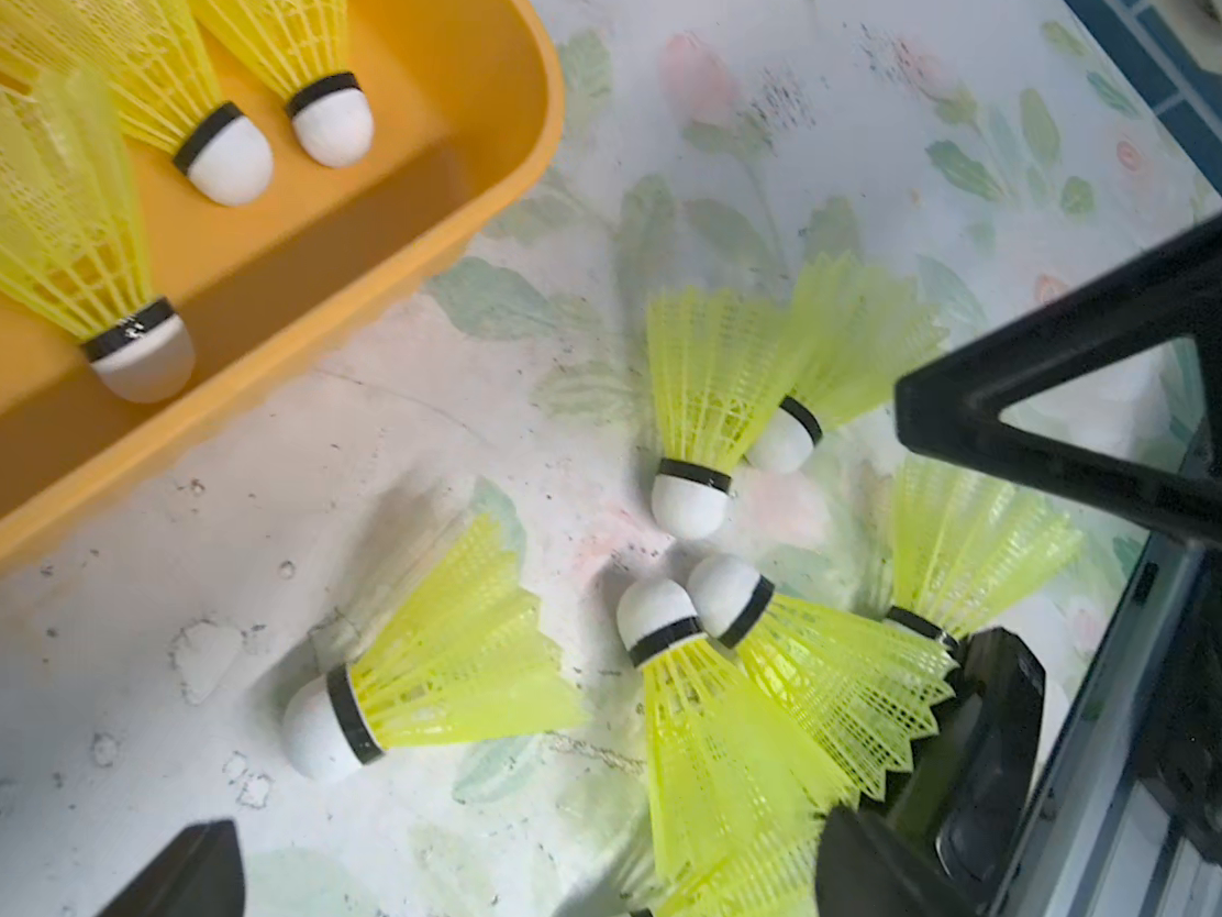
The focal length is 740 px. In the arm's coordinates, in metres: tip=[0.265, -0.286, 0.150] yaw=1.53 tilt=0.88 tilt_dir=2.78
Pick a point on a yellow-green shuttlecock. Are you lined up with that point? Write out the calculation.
Yellow-green shuttlecock: pixel (453, 677)
Going straight down, the gripper lands at: (376, 761)
Gap right in the picture ~ 0.017 m
Gap up in the picture ~ 0.020 m
Picture right, in the arm's axes = (cos(yaw), sin(yaw)) = (cos(1.53), sin(1.53)) = (0.041, 0.999)
Picture up, in the arm's axes = (-sin(yaw), cos(yaw)) = (-0.999, 0.041)
Move = gap right * picture right + gap up * picture up = 0.017 * (0.041, 0.999) + 0.020 * (-0.999, 0.041) = (-0.019, 0.018) m
New position = tip + move = (0.265, -0.286) + (-0.019, 0.018) = (0.246, -0.268) m
Distance to move = sqrt((-0.019)**2 + 0.018**2) = 0.026 m
Lined up (within 0.02 m)? 0.026 >= 0.02, so no
